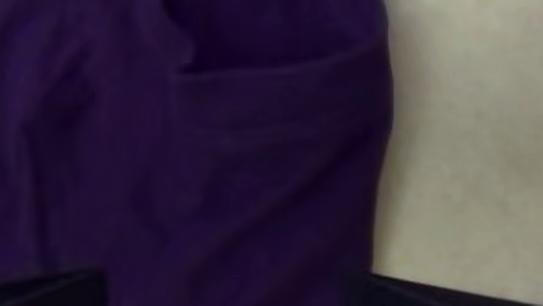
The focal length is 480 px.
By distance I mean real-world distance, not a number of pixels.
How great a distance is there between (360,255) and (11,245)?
6.60 inches

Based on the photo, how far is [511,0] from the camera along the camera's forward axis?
0.520 feet

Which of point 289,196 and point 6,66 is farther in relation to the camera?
point 6,66

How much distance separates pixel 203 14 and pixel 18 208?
5.09 inches

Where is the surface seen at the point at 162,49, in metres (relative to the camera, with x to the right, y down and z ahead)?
(-0.042, -0.041, 0.183)

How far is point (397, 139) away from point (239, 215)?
0.065 m

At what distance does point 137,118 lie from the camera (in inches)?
7.59

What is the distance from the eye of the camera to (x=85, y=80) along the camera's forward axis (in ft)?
0.661

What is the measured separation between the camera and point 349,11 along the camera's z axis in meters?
0.168

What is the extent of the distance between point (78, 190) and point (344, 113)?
121mm

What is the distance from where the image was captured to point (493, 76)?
0.161 m

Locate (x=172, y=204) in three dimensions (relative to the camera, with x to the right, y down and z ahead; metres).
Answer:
(-0.039, 0.021, 0.188)

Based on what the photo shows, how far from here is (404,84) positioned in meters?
0.170

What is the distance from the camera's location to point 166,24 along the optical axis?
7.08 inches

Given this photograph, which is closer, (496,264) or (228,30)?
(496,264)

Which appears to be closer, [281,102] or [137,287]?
[281,102]

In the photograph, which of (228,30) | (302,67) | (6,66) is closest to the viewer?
(302,67)

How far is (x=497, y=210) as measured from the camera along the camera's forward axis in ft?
0.526

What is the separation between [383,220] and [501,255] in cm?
4.7

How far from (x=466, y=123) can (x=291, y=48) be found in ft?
0.230

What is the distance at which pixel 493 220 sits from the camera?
0.160m

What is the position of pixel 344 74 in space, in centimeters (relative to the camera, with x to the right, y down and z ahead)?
(2.4, -2.6, 15.7)

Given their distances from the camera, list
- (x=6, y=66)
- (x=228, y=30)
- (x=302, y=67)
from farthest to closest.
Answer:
(x=6, y=66)
(x=228, y=30)
(x=302, y=67)
